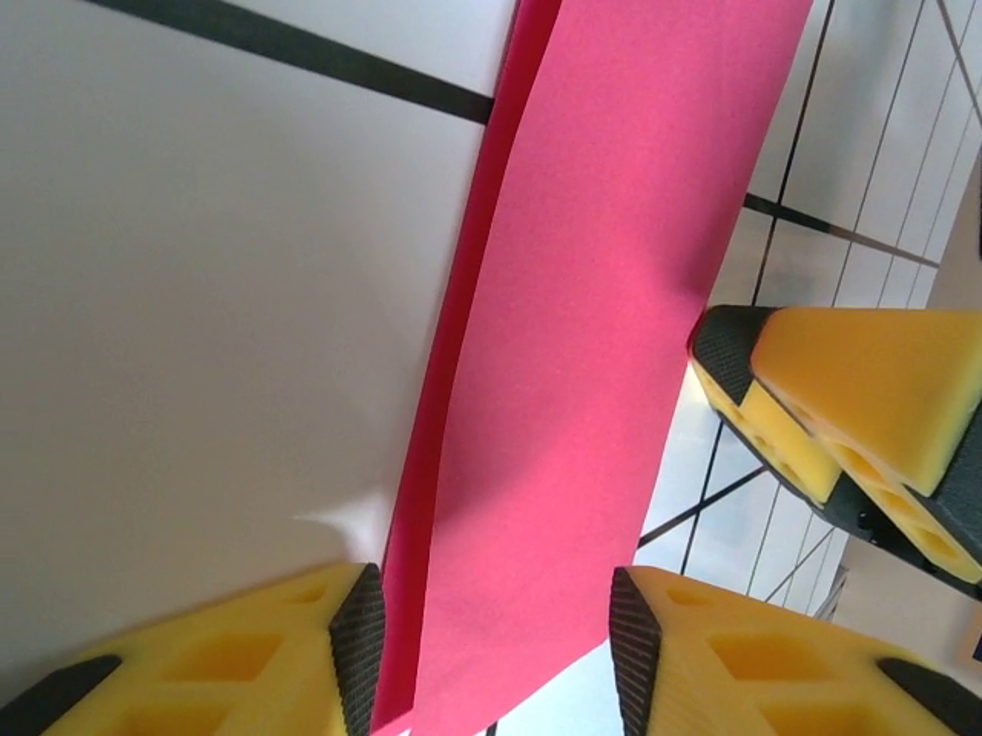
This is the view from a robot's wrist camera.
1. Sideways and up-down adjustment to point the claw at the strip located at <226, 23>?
0.028 metres left, 0.077 metres up.
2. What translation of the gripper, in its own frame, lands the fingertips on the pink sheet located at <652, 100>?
0.030 metres right, 0.067 metres up, 0.058 metres forward.
